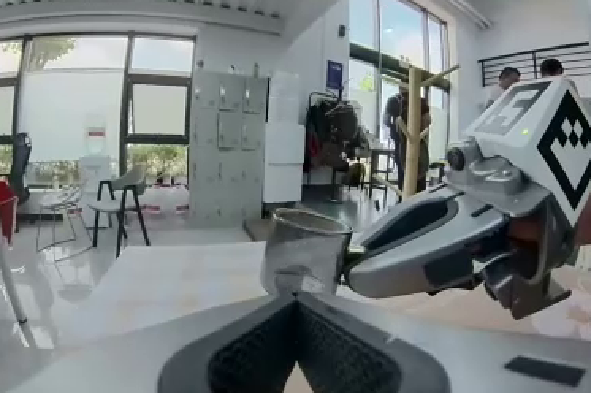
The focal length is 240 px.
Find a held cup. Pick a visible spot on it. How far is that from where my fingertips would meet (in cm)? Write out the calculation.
Where the fingertips would meet: pixel (307, 285), depth: about 11.0 cm
Held cup: pixel (301, 251), depth: about 13.6 cm
Ahead = object depth - fingertip depth = 13.6 - 11.0 = 2.6 cm
Right of the fingertips: about -0.2 cm
Down from the fingertips: about -0.9 cm
Total distance = sqrt(ahead^2 + right^2 + down^2) = sqrt(2.6^2 + (-0.2)^2 + (-0.9)^2) = 2.8 cm
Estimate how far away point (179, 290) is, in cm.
28.8
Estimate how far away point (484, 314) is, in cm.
24.0
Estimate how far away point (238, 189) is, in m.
2.91
